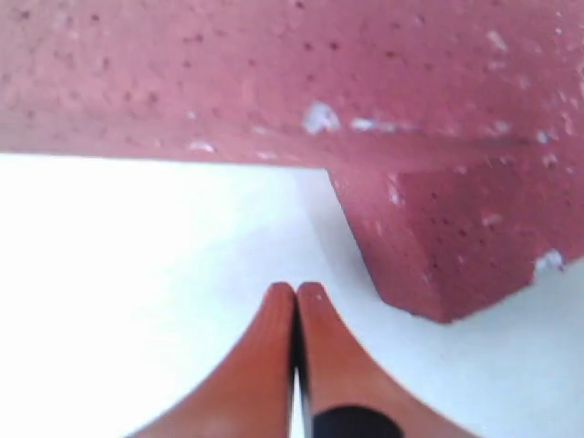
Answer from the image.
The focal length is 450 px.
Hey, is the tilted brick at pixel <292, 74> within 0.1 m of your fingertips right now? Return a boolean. true
